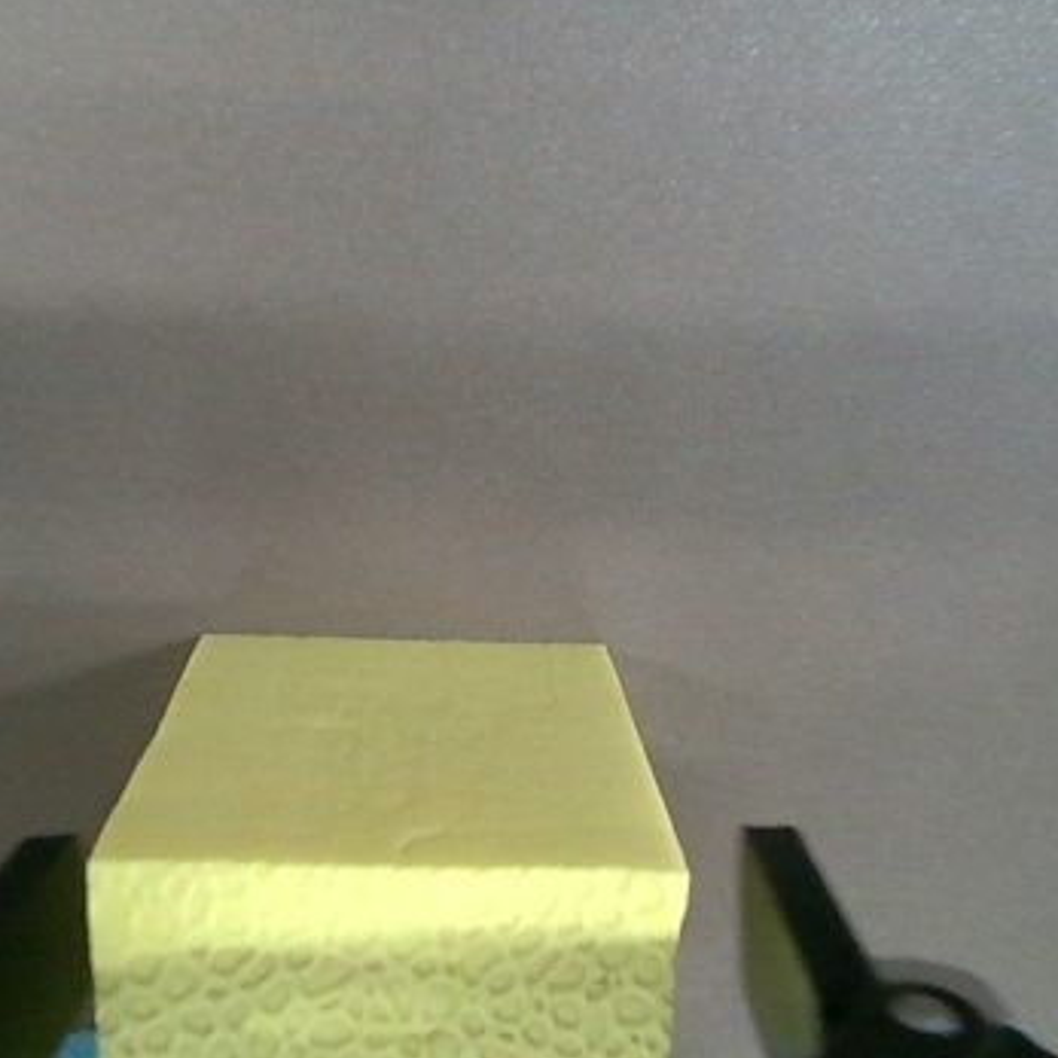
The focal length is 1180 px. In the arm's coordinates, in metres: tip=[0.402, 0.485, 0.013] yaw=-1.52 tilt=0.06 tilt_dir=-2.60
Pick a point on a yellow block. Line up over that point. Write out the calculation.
Yellow block: at (388, 910)
Spot straight below the gripper: (414, 858)
Offset right in the picture: about 0.000 m
Offset up in the picture: about 0.022 m (as if seen from straight overhead; perspective puts the point's pixel below the landing spot)
Picture right, in the arm's axes = (cos(yaw), sin(yaw)) = (cos(-1.52), sin(-1.52)) = (0.051, -0.999)
Picture up, in the arm's axes = (-sin(yaw), cos(yaw)) = (0.999, 0.051)
Move = offset right * picture right + offset up * picture up = 0.000 * (0.051, -0.999) + 0.022 * (0.999, 0.051) = (0.022, 0.001) m
New position = tip + move = (0.402, 0.485) + (0.022, 0.001) = (0.424, 0.486) m
Length of the move = sqrt(0.022^2 + 0.001^2) = 0.022 m
Already lined up (within 0.02 m)? 0.022 >= 0.02, so no
